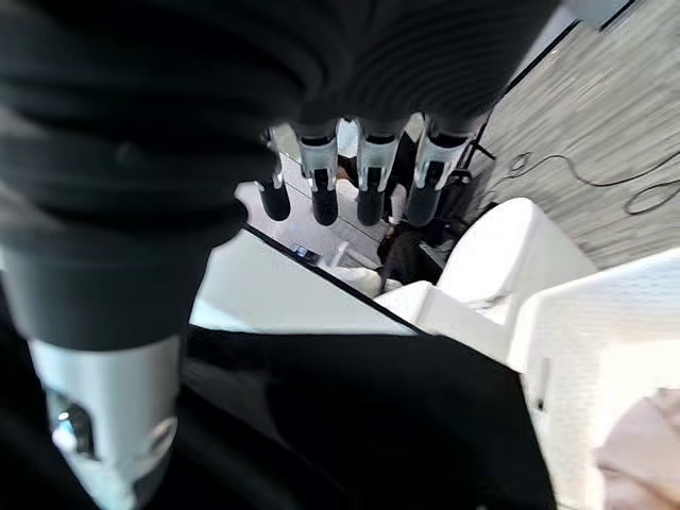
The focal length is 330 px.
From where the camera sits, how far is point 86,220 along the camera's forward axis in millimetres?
52

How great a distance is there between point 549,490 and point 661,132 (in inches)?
57.32

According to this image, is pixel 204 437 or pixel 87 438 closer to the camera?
pixel 87 438

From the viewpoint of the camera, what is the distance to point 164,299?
6.5 cm

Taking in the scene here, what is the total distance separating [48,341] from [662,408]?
0.508 metres

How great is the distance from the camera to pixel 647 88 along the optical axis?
3.984ft

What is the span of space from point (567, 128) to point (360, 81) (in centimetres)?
196.7

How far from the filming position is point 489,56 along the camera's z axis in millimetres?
69

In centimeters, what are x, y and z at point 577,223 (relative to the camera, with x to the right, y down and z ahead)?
(90.1, -17.0, 119.7)

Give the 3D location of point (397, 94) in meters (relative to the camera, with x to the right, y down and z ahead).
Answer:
(0.017, -0.041, 0.077)

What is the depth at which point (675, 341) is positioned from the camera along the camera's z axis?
40.7cm

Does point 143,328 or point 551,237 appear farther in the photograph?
point 551,237

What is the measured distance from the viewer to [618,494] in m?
0.316

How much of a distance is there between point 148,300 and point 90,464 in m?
0.052

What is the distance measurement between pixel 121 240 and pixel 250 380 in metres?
0.093

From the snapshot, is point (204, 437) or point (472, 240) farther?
point (472, 240)

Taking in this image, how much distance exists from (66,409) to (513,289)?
91.2 cm

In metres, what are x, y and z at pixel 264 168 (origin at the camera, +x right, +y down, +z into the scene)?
(-0.012, -0.020, 0.065)

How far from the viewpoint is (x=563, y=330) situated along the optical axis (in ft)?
1.554

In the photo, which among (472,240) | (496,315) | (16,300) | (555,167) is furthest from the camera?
(555,167)

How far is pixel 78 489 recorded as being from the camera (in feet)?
0.392

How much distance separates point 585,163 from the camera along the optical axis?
4.346ft

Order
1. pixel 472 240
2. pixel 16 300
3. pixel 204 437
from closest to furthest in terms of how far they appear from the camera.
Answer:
pixel 16 300
pixel 204 437
pixel 472 240
